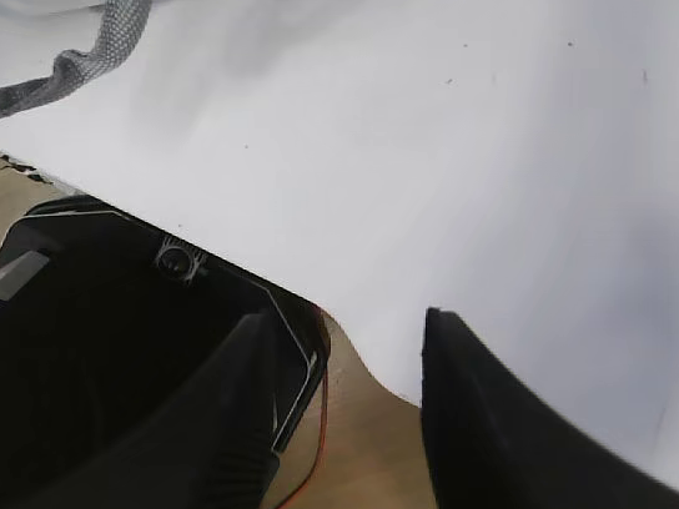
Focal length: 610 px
How much distance separates the camera from point (483, 242)?
[1] 31 centimeters [2] 46 centimeters [3] 99 centimeters [4] 67 centimeters
1
Distance from point (291, 499) to point (297, 444)?
[1] 12 centimeters [2] 21 centimeters
1
Along the viewing direction, how far away is point (477, 145)?
[1] 16 centimeters [2] 58 centimeters [3] 31 centimeters
3
Report the depth value at point (371, 193).
[1] 48 centimeters [2] 32 centimeters [3] 115 centimeters [4] 75 centimeters
2
